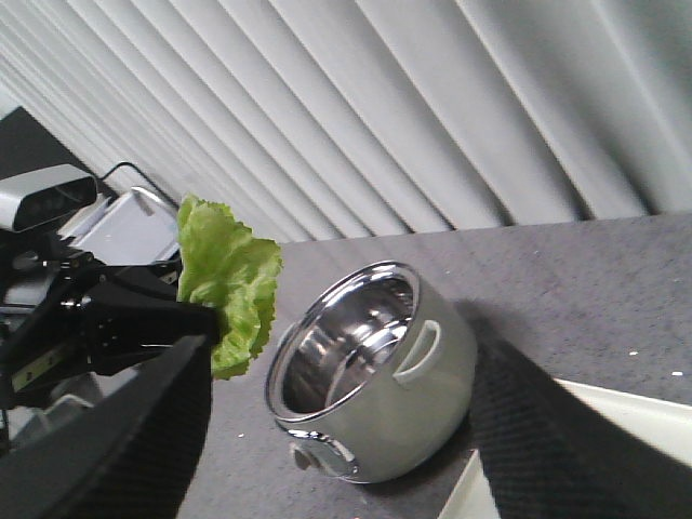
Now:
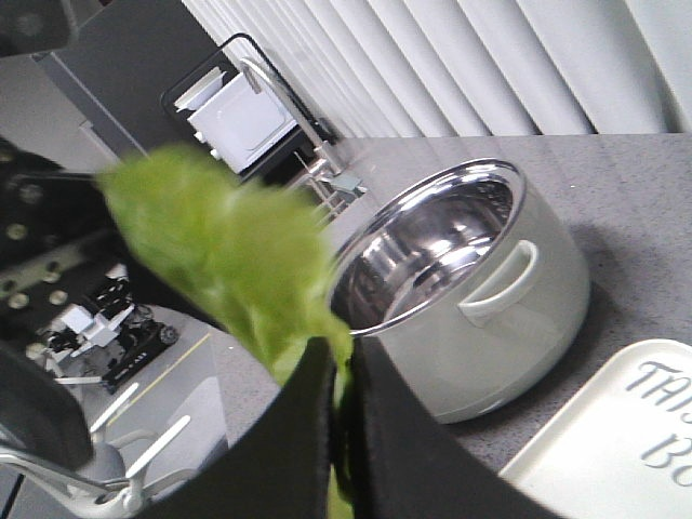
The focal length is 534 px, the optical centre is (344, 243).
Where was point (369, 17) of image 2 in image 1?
[259, 149]
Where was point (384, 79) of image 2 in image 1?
[275, 196]
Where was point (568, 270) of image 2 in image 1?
[461, 338]
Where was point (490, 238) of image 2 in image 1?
[399, 320]
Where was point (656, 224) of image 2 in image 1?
[512, 294]
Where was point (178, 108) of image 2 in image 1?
[63, 236]
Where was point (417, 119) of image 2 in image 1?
[308, 227]
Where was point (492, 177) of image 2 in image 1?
[393, 275]
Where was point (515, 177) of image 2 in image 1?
[410, 274]
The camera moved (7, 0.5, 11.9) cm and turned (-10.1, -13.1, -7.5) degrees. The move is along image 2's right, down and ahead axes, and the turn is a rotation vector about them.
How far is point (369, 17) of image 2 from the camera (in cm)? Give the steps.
In image 1: (259, 149)
Lens distortion: small
Without the rotation = (259, 149) rotated by (10.1, 13.1, 7.5) degrees = (401, 46)
Shift in x = 401 - 369 = 32 px
Pixels from centre = 401 - 344 = 57 px
Depth = (focal length * move right - pixels from centre * move ahead) / shift = (534 * 7 - 57 * 11.9) / 32 = (3738 - 678.3) / 32 = 3059.7 / 32 = 95.6 cm
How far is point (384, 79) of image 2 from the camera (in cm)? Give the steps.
In image 1: (275, 196)
Lens distortion: small
Without the rotation = (275, 196) rotated by (10.1, 13.1, 7.5) degrees = (411, 98)
Shift in x = 411 - 384 = 27 px
Pixels from centre = 411 - 344 = 67 px
Depth = (focal length * move right - pixels from centre * move ahead) / shift = (534 * 7 - 67 * 11.9) / 27 = (3738 - 797.3) / 27 = 2940.7 / 27 = 108.9 cm
